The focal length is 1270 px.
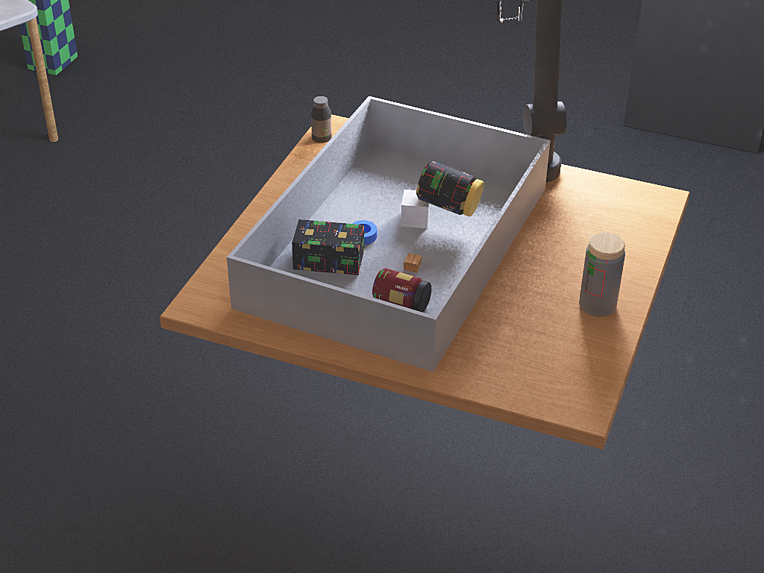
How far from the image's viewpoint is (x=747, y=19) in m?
3.789

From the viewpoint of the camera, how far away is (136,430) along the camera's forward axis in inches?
121.94

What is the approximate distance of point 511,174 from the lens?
2.629 meters

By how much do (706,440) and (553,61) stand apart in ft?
3.598

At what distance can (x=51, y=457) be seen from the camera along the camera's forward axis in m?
3.026

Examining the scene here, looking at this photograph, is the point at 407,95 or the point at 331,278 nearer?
the point at 331,278

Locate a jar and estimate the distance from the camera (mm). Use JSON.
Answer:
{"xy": [402, 289], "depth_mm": 2284}

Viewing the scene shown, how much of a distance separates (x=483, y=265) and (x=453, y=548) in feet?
2.626

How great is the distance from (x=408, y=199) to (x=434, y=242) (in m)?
0.101

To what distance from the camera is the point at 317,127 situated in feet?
8.949

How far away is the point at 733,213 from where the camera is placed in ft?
12.461

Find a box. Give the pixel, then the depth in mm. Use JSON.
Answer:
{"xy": [328, 247], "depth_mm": 2366}

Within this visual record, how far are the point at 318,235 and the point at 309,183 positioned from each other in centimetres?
14.4

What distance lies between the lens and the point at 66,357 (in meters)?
3.295

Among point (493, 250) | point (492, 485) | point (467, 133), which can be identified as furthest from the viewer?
point (492, 485)

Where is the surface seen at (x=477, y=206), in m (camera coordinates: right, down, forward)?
(0.186, -0.157, 2.490)

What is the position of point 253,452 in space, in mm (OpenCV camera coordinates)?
(-308, 397, 3044)

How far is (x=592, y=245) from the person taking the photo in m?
2.240

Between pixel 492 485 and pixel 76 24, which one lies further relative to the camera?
pixel 76 24
